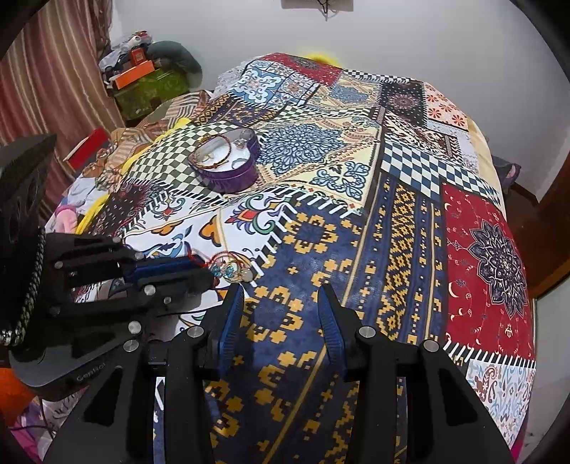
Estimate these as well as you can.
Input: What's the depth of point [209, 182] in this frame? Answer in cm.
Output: Somewhere near 26.3 cm.
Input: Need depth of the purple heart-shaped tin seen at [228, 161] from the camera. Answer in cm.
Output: I'd say 27.1 cm.
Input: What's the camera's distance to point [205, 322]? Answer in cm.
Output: Around 8.3 cm.
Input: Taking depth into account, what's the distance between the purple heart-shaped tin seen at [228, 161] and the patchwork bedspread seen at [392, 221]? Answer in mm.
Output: That's roughly 209 mm.
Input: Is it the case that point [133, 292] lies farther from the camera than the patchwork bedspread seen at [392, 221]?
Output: No.
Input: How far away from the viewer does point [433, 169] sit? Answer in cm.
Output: 22.9 cm.
